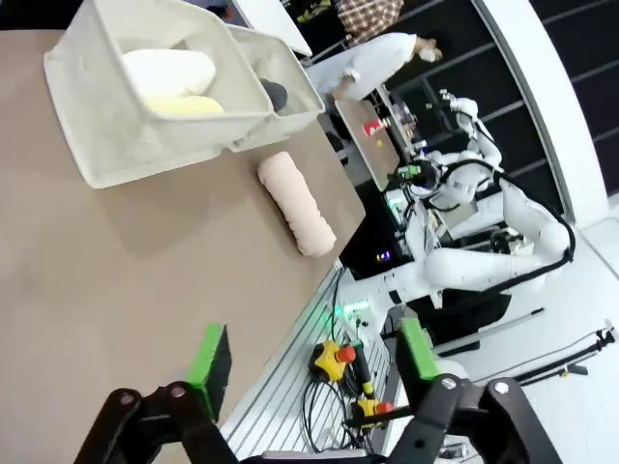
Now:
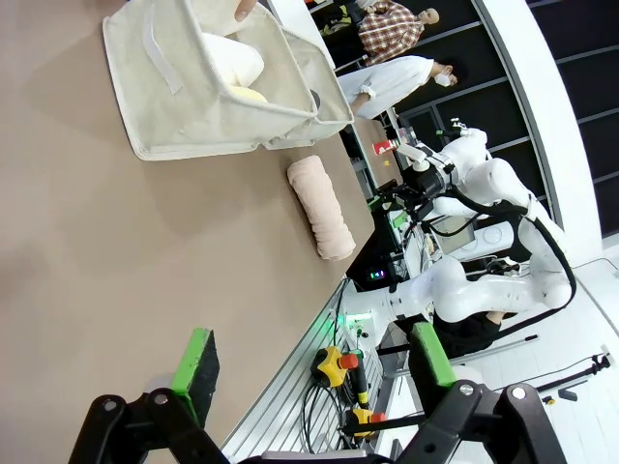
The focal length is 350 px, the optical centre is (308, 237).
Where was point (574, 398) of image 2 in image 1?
[585, 372]
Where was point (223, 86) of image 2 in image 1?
[150, 109]
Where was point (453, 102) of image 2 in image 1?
[442, 74]
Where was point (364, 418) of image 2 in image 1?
[369, 409]
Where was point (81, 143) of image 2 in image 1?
[32, 184]
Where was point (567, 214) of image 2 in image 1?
[569, 174]
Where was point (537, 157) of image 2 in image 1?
[533, 120]
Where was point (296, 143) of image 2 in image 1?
[267, 140]
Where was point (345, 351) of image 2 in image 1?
[345, 342]
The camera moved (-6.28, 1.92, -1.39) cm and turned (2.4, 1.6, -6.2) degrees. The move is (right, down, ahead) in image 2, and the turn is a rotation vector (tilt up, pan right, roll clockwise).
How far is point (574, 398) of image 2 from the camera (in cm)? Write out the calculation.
Match in image 1: (585, 372)
Lens distortion: too large to triangulate
Depth by eye ≈ 77.3 cm
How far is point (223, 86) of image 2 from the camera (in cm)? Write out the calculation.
Match in image 1: (150, 109)
Lens distortion: too large to triangulate
Depth by eye ≈ 30.6 cm
